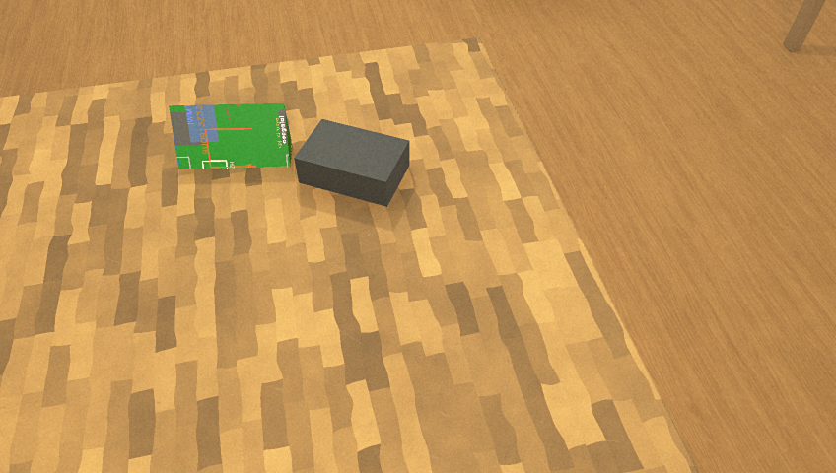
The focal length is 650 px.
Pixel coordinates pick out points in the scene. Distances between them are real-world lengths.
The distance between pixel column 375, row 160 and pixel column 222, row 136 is 14 cm.
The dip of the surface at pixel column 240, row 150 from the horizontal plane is 62 deg.
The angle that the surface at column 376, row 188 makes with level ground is 90 deg.
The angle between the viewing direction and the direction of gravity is 40 deg.
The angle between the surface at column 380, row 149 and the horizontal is 0 deg.
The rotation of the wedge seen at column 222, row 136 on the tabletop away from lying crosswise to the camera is 2 deg.
